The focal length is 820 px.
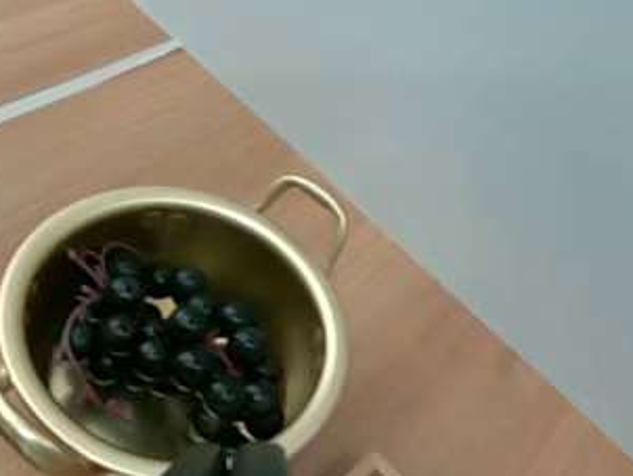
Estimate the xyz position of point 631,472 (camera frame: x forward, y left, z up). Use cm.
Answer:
(49.8, -19.6, -14.6)

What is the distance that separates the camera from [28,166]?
1.658 ft

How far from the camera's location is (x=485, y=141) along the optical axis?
1.560 ft

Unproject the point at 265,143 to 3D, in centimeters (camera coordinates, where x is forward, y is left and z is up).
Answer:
(58.3, 3.7, 6.7)

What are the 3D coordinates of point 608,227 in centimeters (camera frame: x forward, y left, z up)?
(44.5, -16.1, 0.6)

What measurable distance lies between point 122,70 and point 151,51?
0.107 ft

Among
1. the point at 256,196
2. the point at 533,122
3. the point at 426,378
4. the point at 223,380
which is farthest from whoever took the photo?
the point at 256,196

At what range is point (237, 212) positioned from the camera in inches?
16.99

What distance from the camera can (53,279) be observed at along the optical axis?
1.281ft

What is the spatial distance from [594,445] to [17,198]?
385 millimetres

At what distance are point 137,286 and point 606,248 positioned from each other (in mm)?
256

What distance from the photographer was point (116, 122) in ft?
1.810

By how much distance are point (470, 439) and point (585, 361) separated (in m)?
0.089

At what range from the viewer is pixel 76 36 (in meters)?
0.594

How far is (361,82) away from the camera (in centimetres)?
51.9

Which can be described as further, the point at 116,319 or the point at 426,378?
the point at 426,378

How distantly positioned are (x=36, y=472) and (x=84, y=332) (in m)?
0.072

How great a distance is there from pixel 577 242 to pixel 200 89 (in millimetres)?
293

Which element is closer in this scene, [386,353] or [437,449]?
[437,449]

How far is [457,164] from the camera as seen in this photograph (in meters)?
0.496

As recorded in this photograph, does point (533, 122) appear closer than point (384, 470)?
No

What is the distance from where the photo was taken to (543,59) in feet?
1.401

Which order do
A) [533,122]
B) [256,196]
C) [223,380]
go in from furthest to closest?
[256,196] > [533,122] > [223,380]
